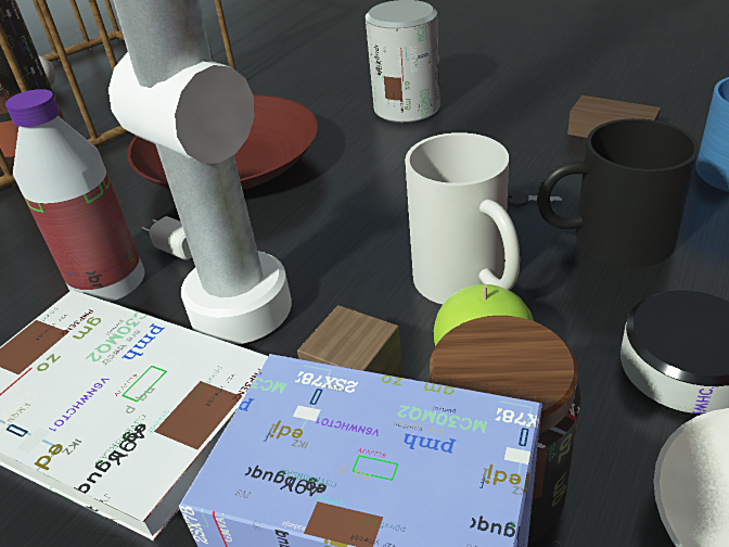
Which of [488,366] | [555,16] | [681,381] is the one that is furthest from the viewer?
[555,16]

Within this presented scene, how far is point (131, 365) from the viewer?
47.3cm

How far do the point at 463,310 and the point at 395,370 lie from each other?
0.065 m

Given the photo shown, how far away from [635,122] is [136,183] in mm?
472

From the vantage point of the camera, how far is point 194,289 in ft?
1.657

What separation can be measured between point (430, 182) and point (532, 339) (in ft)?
0.513

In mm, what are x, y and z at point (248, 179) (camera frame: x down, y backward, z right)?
(-83, -620, -102)

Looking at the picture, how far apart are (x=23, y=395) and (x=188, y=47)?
0.820ft

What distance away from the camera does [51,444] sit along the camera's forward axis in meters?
0.427

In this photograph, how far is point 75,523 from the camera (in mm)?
406

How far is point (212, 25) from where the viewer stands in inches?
41.04

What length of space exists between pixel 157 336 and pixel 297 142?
0.945ft

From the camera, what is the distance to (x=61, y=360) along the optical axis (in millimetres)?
483

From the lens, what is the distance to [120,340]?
0.493 meters

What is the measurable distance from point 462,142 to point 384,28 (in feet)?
0.782

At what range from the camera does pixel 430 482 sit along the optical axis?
203mm

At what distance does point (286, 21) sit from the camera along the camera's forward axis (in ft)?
3.383

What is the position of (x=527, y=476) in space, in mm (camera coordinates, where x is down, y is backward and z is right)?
(60, -201, 48)

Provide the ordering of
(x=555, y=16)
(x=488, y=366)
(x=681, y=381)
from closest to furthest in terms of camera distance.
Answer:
(x=488, y=366) < (x=681, y=381) < (x=555, y=16)

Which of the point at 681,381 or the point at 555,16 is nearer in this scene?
the point at 681,381

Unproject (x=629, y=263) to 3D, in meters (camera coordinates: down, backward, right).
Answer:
(-0.008, -0.526, 0.207)
